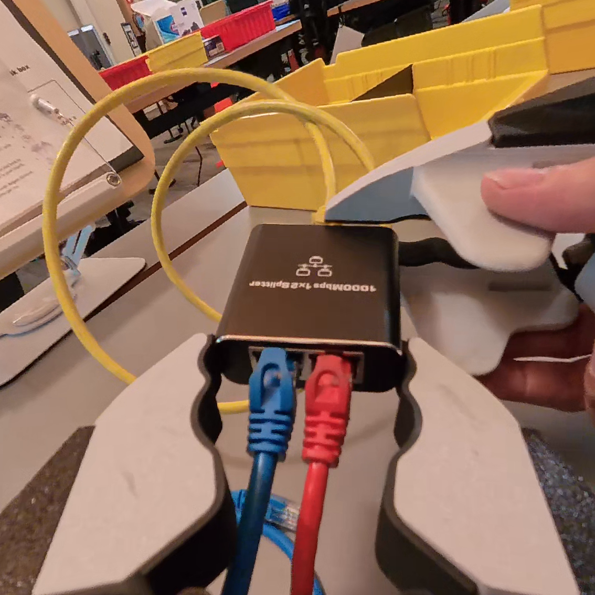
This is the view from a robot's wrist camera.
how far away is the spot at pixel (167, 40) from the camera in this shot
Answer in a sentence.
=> Its depth is about 231.5 cm.
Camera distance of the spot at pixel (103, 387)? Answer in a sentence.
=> Its depth is about 33.7 cm.
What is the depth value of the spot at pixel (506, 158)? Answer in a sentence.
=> The camera is 13.4 cm from the spot at pixel (506, 158).
